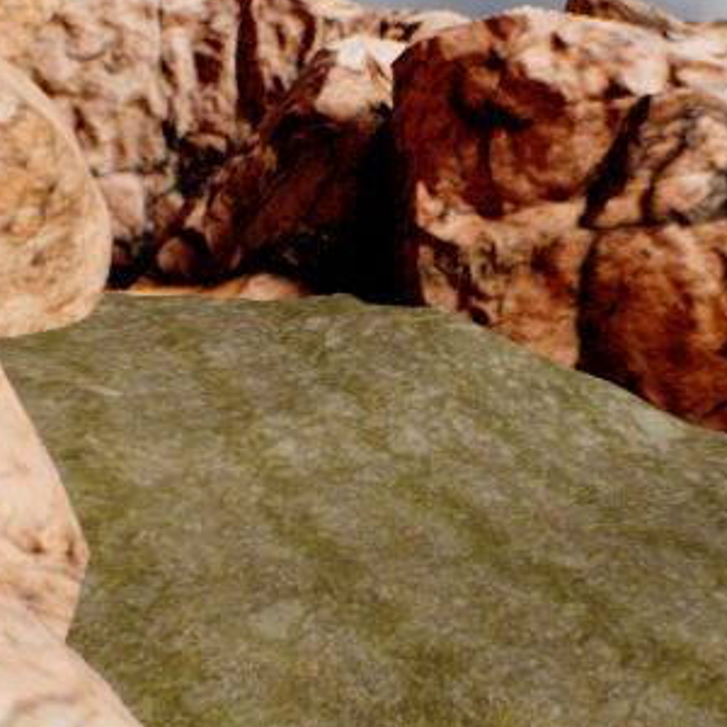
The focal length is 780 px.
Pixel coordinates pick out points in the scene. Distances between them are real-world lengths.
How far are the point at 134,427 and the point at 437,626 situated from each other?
8499mm

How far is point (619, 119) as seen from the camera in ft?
79.4

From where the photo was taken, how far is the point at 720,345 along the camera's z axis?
21.3m

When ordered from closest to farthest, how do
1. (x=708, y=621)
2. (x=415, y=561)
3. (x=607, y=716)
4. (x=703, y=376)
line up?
(x=607, y=716)
(x=708, y=621)
(x=415, y=561)
(x=703, y=376)

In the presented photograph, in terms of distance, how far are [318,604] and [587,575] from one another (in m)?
4.67

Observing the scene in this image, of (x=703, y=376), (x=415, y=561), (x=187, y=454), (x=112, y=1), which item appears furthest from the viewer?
(x=112, y=1)

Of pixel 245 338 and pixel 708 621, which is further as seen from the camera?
pixel 245 338

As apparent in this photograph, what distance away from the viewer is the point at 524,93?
84.9 feet

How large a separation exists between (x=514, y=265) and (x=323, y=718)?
17002mm

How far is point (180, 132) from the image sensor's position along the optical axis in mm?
50843

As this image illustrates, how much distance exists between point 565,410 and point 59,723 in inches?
642

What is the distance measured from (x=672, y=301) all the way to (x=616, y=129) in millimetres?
6255

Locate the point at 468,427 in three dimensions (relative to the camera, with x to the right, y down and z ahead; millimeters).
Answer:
(2766, 1634, 19478)

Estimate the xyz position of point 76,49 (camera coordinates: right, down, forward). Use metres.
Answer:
(-18.36, -20.61, 54.44)

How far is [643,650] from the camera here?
10978mm

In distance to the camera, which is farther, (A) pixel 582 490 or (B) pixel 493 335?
(B) pixel 493 335

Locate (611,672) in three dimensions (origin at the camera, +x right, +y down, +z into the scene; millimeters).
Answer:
(3537, 4368, 10518)

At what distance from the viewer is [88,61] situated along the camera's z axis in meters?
54.1

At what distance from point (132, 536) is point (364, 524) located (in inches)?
159

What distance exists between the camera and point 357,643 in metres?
11.2

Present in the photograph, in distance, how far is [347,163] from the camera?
1293 inches

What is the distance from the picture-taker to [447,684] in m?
10.3

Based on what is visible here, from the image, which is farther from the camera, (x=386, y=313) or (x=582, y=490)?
(x=386, y=313)
